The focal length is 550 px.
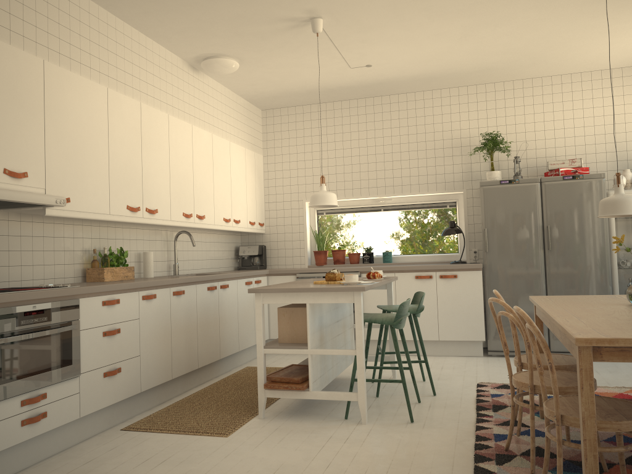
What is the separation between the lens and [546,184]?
534cm

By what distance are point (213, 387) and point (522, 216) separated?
10.9 ft

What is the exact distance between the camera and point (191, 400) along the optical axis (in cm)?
412

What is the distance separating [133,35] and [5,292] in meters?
2.38

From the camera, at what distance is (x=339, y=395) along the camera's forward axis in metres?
3.49

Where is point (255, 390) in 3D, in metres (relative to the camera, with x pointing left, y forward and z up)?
(0.49, 4.37, -1.26)

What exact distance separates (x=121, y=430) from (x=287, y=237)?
3489 mm

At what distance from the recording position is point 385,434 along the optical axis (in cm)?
323

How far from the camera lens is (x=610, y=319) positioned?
2.27 metres

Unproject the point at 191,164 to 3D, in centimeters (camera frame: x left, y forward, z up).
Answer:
(115, 503, 63)

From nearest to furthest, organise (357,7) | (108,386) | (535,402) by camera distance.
(108,386)
(535,402)
(357,7)

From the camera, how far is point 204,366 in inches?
187

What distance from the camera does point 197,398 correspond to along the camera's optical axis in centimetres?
419

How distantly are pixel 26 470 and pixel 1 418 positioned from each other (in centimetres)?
38

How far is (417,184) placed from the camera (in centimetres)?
621

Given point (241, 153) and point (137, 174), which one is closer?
point (137, 174)

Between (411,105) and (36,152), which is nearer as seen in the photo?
(36,152)

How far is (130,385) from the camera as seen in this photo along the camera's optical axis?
3663 mm

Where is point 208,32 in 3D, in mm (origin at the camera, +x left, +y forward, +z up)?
(864, 4415, 1618)

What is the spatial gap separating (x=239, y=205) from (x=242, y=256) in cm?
79

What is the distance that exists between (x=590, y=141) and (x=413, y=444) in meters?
4.13

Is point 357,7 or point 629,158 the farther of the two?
point 629,158

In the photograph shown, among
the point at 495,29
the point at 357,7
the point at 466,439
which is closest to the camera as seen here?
the point at 466,439
